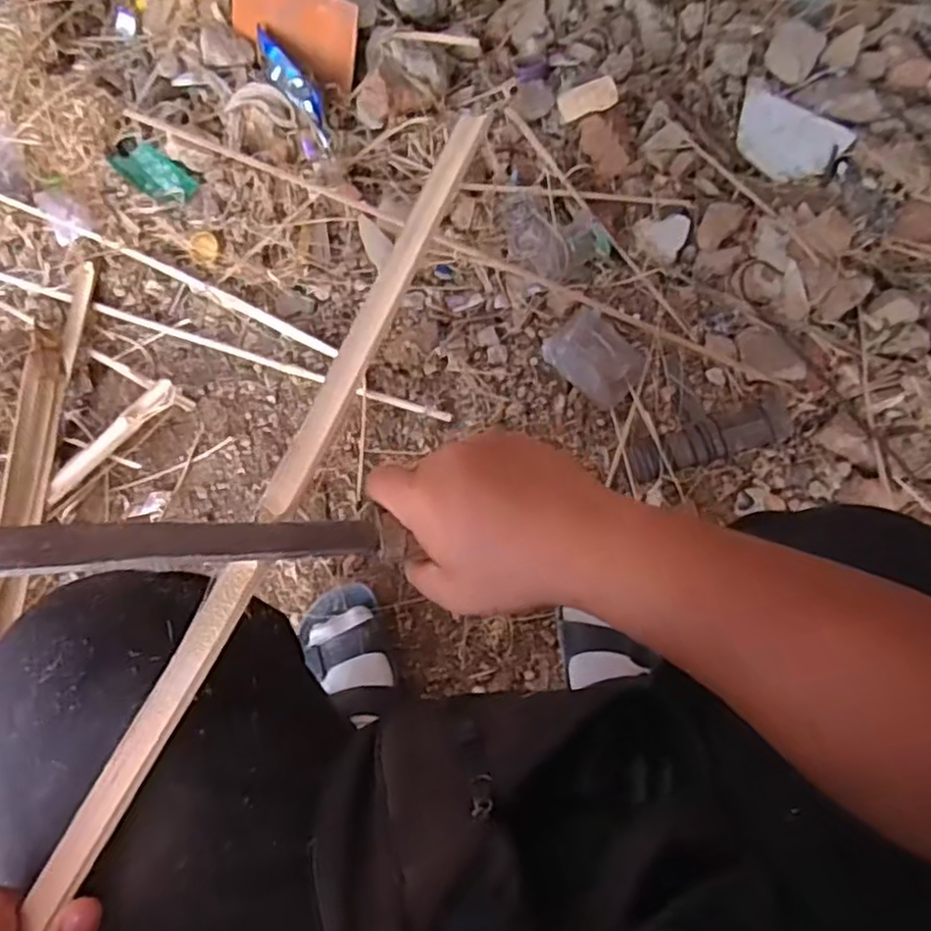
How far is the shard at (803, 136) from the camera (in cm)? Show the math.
Edge pixels: (747, 84), (853, 143)
Real size ≈ 17.8 cm
Size in pixels = √((853 - 747)² + (143 - 84)²) = 121 px
Focal length ≈ 690 px
Distance from the camera = focal length × real size / size in pixels = 690 × 17.8 / 121 = 101.5 cm
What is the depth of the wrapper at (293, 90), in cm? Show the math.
Edge pixels: (259, 26), (328, 151)
Real size ≈ 19.1 cm
Size in pixels = √((328 - 259)² + (151 - 26)²) = 143 px
Distance from the camera = focal length × real size / size in pixels = 690 × 19.1 / 143 = 92.2 cm
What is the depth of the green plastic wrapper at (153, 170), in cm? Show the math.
Edge pixels: (116, 146), (191, 198)
Real size ≈ 12.1 cm
Size in pixels = √((191 - 116)² + (198 - 146)²) = 91 px
Distance from the camera = focal length × real size / size in pixels = 690 × 12.1 / 91 = 91.7 cm
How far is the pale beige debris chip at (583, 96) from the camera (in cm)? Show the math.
Edge pixels: (557, 110), (617, 89)
Real size ≈ 8.7 cm
Size in pixels = √((617 - 557)² + (110 - 89)²) = 64 px
Distance from the camera = focal length × real size / size in pixels = 690 × 8.7 / 64 = 93.8 cm
